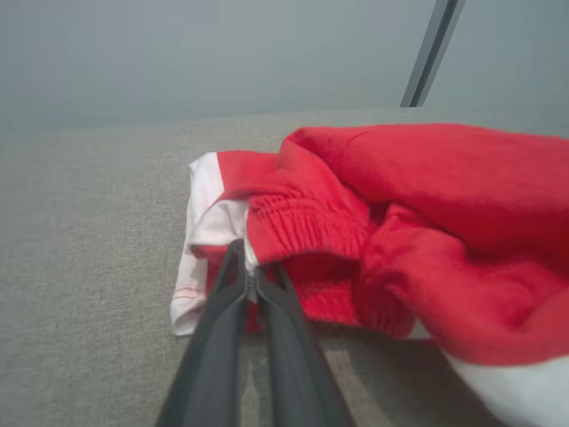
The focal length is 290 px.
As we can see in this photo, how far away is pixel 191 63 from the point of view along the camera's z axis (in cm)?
48.6

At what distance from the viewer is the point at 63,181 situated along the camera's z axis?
198mm

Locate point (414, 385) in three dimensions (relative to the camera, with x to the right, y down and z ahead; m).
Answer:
(0.053, 0.070, 0.124)

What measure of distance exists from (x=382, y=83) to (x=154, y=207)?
1.958 ft

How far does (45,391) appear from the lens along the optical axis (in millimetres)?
105

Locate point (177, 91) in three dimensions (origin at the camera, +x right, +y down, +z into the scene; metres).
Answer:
(-0.196, -0.223, 0.509)

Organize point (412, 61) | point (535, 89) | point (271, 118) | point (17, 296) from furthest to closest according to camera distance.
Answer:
1. point (535, 89)
2. point (412, 61)
3. point (271, 118)
4. point (17, 296)

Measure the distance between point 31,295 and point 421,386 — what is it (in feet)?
0.60

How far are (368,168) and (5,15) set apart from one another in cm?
55.4

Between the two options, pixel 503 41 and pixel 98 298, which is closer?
pixel 98 298

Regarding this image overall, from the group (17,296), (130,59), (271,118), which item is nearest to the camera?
(17,296)

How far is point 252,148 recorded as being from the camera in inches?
10.00

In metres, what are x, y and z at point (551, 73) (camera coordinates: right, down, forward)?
(0.675, -0.354, 0.760)

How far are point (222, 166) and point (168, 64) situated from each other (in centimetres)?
40.5

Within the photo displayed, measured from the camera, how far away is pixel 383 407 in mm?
118

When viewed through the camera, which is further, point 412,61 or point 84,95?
point 412,61

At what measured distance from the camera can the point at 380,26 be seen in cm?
54.7

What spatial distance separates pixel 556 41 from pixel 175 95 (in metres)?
0.88

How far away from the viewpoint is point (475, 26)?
0.61 meters

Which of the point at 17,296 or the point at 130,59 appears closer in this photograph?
the point at 17,296

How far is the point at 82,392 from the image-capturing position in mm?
107

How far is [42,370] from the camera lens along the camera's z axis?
11.0 cm

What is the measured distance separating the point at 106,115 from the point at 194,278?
19.96 inches
